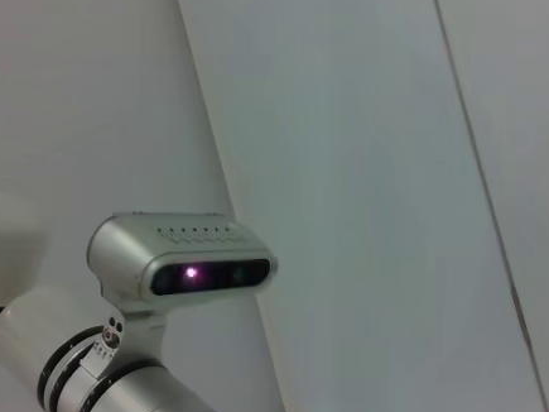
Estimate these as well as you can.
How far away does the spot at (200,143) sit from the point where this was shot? 35.3 inches
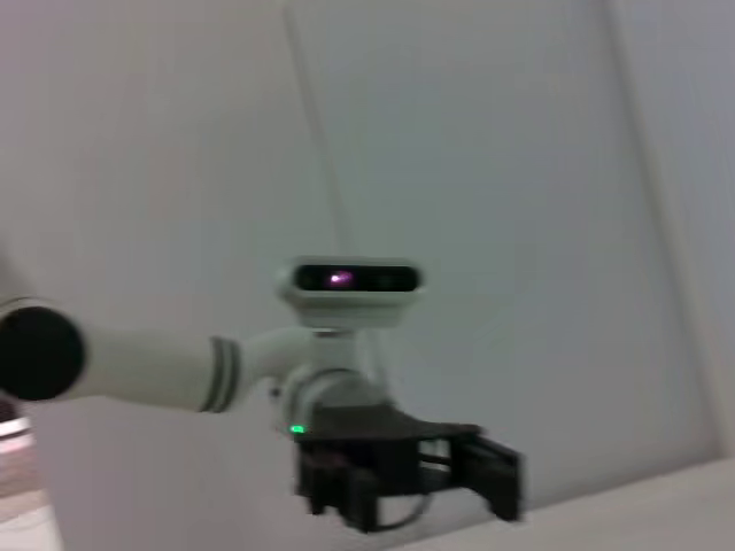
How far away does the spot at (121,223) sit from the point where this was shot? 27.8 inches
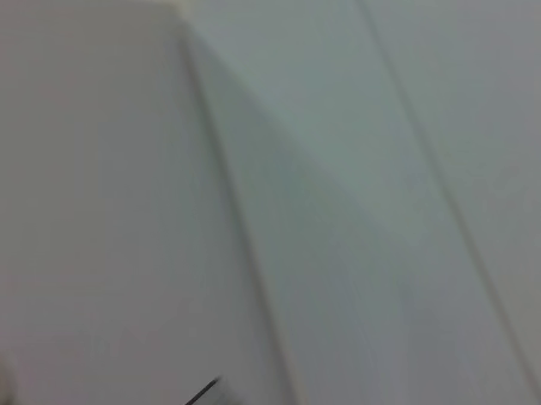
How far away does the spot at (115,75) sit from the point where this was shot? 42.2 inches
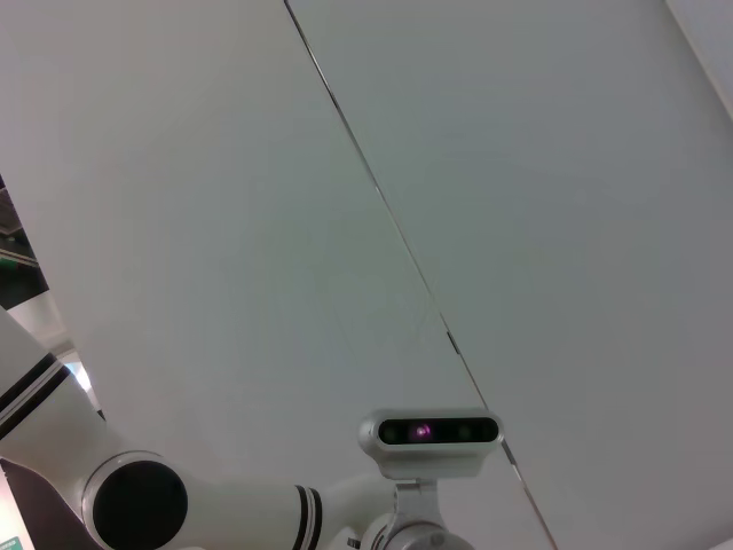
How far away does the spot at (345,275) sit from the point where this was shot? 28.6 inches
